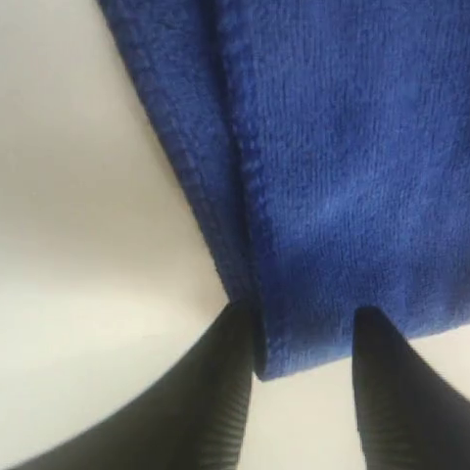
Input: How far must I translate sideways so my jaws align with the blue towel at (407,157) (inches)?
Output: 1.1 inches to the right
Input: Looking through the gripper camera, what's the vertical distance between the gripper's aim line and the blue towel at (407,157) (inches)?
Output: 1.7 inches up
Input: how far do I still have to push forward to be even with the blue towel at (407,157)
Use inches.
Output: 0.8 inches
